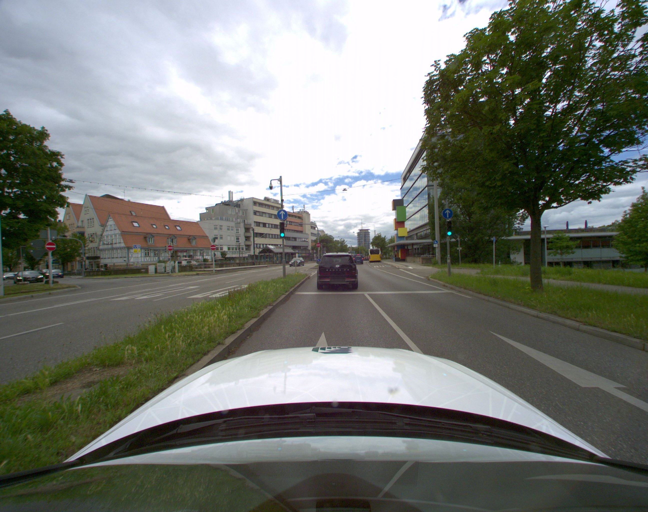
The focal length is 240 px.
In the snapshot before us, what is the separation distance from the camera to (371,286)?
1211 centimetres

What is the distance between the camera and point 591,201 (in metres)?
7.43

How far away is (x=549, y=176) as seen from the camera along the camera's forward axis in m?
7.60

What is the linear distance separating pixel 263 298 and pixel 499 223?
90.9ft

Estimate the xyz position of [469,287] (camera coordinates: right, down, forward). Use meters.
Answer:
(5.63, 1.30, 9.68)

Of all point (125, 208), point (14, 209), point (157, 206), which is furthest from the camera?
point (157, 206)

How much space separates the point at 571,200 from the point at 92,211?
75.8 metres

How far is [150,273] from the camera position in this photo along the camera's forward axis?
30.0 meters

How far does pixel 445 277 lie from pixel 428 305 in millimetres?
6418

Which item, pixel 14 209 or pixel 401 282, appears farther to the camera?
pixel 14 209

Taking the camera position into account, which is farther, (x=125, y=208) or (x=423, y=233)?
(x=125, y=208)

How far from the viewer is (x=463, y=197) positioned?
1030 centimetres

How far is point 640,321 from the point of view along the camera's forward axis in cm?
436

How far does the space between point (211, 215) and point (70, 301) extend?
7289 cm

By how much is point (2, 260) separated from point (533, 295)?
21797 mm

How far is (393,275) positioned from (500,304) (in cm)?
1131

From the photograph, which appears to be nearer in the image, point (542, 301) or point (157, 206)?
point (542, 301)

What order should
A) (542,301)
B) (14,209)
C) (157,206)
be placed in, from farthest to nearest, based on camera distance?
(157,206) > (14,209) > (542,301)

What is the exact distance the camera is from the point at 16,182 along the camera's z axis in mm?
14729

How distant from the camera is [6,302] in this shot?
10.1m

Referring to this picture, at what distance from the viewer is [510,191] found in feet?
24.4

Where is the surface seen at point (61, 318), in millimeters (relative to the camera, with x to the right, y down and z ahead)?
(-7083, 1674, 6432)

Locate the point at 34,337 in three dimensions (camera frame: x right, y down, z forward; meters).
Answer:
(-5.90, 1.65, 4.86)
